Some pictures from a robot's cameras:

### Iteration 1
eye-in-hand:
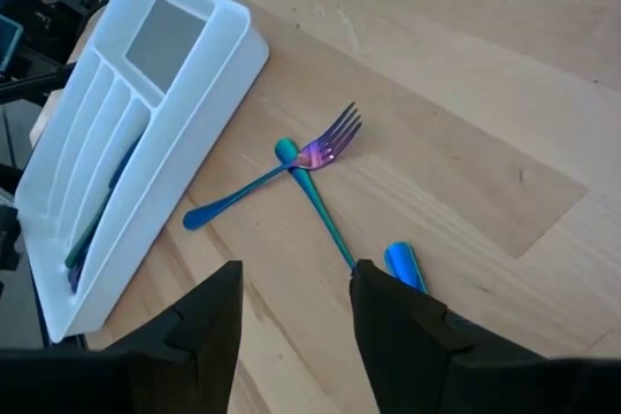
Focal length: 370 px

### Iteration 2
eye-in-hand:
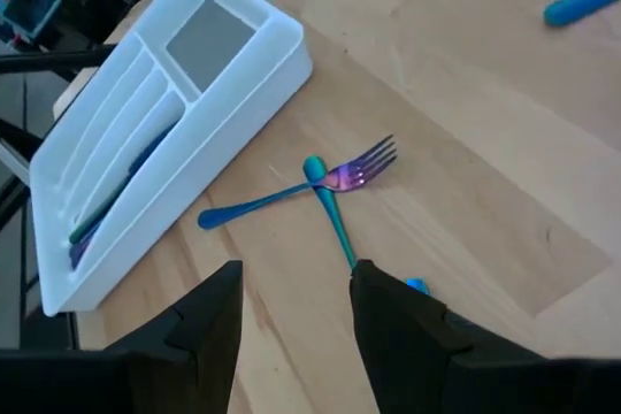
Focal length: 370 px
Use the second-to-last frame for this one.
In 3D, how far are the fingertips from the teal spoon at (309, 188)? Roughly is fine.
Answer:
The teal spoon at (309, 188) is 18 centimeters away.

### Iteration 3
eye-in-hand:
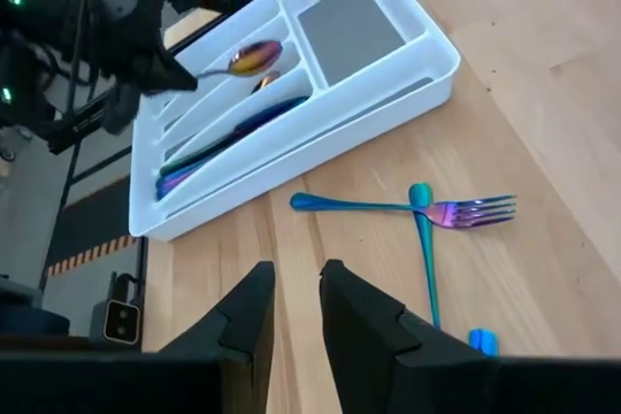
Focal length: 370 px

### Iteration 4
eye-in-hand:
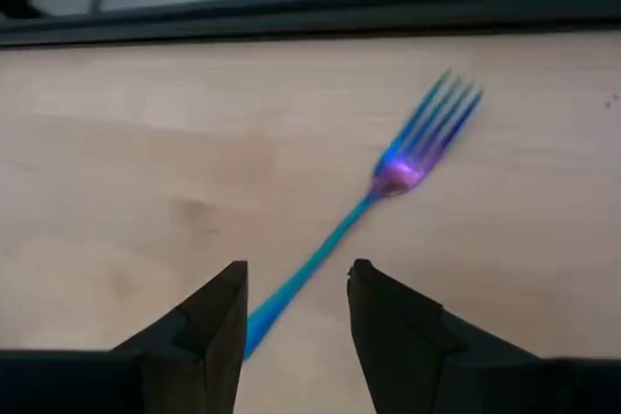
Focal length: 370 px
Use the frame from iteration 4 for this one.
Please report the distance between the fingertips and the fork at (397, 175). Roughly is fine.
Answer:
11 centimeters in a straight line.
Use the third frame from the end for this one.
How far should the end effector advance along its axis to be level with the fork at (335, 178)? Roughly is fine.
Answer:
Roughly 19 centimeters ahead of the tips.
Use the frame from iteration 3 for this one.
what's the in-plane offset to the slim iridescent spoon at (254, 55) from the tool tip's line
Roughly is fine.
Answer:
Needs 2 centimeters left and 7 centimeters up to point at the slim iridescent spoon at (254, 55).
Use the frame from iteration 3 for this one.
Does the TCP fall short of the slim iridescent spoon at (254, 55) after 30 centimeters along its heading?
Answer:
yes
